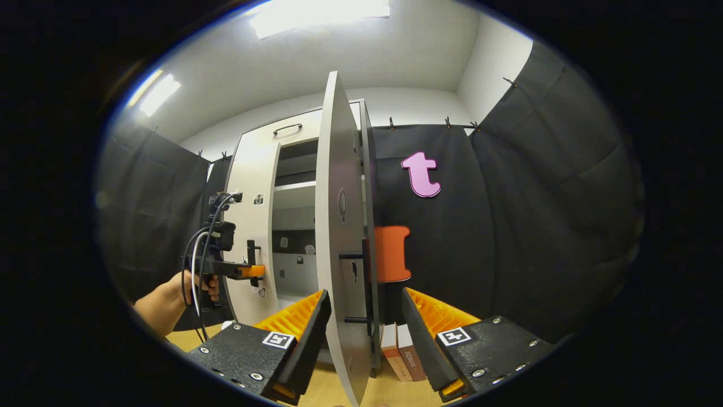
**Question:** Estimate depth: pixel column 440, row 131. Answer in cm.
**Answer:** 105.1 cm.

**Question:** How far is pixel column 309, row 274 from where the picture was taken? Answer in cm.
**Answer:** 76.8 cm.

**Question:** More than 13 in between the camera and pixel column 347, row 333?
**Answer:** No.

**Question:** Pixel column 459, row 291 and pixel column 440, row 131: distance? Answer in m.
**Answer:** 1.119 m.

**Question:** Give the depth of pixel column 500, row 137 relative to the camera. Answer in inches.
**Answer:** 28.6 in.

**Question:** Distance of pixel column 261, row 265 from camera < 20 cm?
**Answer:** No.

